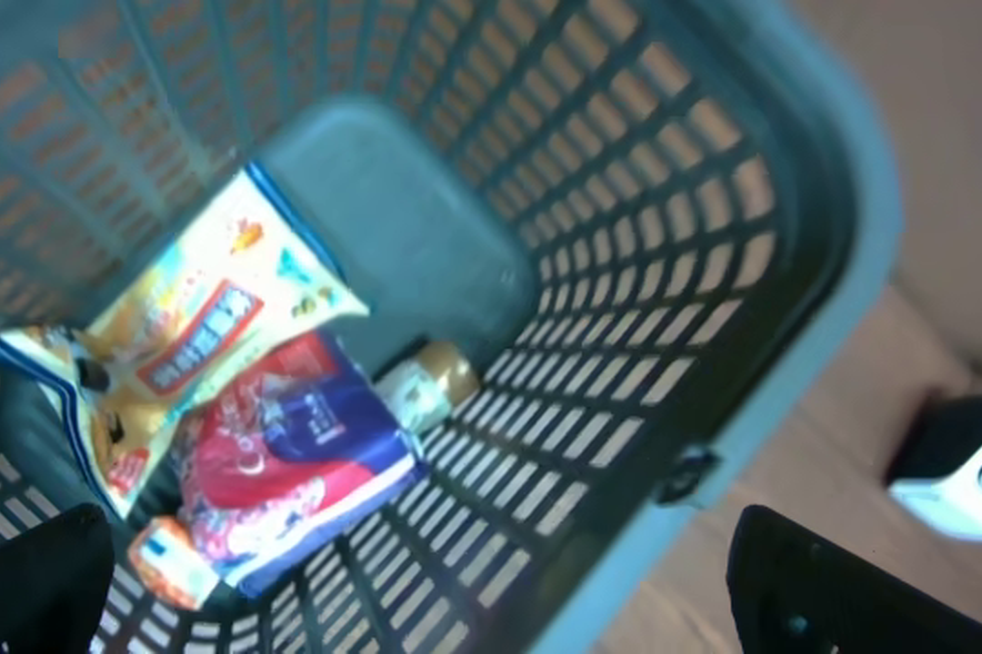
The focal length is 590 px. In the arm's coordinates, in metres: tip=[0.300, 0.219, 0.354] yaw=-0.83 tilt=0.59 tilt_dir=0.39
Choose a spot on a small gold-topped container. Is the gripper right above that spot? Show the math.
Small gold-topped container: pixel (428, 380)
Spot straight below the gripper: (311, 429)
Error right in the image ≈ 0.081 m
Error up in the image ≈ 0.028 m
Image right, in the arm's axes = (cos(yaw), sin(yaw)) = (cos(-0.83), sin(-0.83)) = (0.675, -0.738)
Image up, in the arm's axes = (-sin(yaw), cos(yaw)) = (0.738, 0.675)
Move = error right × image right + error up × image up = 0.081 × (0.675, -0.738) + 0.028 × (0.738, 0.675) = (0.075, -0.041) m
Goal = tip + move = (0.300, 0.219) + (0.075, -0.041) = (0.375, 0.178) m
Length of the move = √(0.075² + (-0.041)²) = 0.085 m
Lined up (within 0.02 m)? 0.085 ≥ 0.02, so no
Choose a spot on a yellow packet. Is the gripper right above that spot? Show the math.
Yellow packet: pixel (188, 318)
Spot straight below the gripper: (311, 429)
Error right in the image ≈ -0.076 m
Error up in the image ≈ 0.065 m
Image right, in the arm's axes = (cos(yaw), sin(yaw)) = (cos(-0.83), sin(-0.83)) = (0.675, -0.738)
Image up, in the arm's axes = (-sin(yaw), cos(yaw)) = (0.738, 0.675)
Move = error right × image right + error up × image up = -0.076 × (0.675, -0.738) + 0.065 × (0.738, 0.675) = (-0.003, 0.100) m
Goal = tip + move = (0.300, 0.219) + (-0.003, 0.100) = (0.297, 0.319) m
Length of the move = √((-0.003)² + 0.100²) = 0.100 m
Lined up (within 0.02 m)? 0.100 ≥ 0.02, so no
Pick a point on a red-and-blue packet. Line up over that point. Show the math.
Red-and-blue packet: pixel (291, 462)
Spot straight below the gripper: (311, 429)
Error right in the image ≈ -0.011 m
Error up in the image ≈ -0.016 m
Image right, in the arm's axes = (cos(yaw), sin(yaw)) = (cos(-0.83), sin(-0.83)) = (0.675, -0.738)
Image up, in the arm's axes = (-sin(yaw), cos(yaw)) = (0.738, 0.675)
Move = error right × image right + error up × image up = -0.011 × (0.675, -0.738) + (-0.016) × (0.738, 0.675) = (-0.019, -0.003) m
Goal = tip + move = (0.300, 0.219) + (-0.019, -0.003) = (0.281, 0.216) m
Length of the move = √((-0.019)² + (-0.003)²) = 0.019 m
Lined up to begin with (within 0.02 m)? 0.019 < 0.02, so yes
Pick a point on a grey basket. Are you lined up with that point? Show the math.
Grey basket: pixel (701, 273)
Spot straight below the gripper: (311, 429)
Error right in the image ≈ 0.183 m
Error up in the image ≈ 0.082 m
Image right, in the arm's axes = (cos(yaw), sin(yaw)) = (cos(-0.83), sin(-0.83)) = (0.675, -0.738)
Image up, in the arm's axes = (-sin(yaw), cos(yaw)) = (0.738, 0.675)
Move = error right × image right + error up × image up = 0.183 × (0.675, -0.738) + 0.082 × (0.738, 0.675) = (0.184, -0.080) m
Goal = tip + move = (0.300, 0.219) + (0.184, -0.080) = (0.484, 0.139) m
Length of the move = √(0.184² + (-0.080)²) = 0.201 m
Lined up (within 0.02 m)? 0.201 ≥ 0.02, so no
